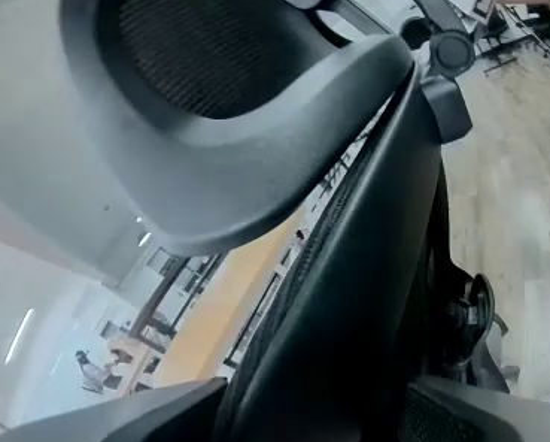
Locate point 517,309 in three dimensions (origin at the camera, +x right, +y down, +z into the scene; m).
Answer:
(1.004, 0.320, 0.561)

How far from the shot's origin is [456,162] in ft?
5.090

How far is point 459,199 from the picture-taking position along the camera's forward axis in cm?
126.7

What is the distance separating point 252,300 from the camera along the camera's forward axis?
86.3 cm

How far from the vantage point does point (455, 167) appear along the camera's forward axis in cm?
151.8

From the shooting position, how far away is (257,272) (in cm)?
90.3

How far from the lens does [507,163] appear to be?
1.101m

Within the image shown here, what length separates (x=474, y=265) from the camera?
0.875m

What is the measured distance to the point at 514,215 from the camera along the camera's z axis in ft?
2.760

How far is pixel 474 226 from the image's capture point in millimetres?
1030
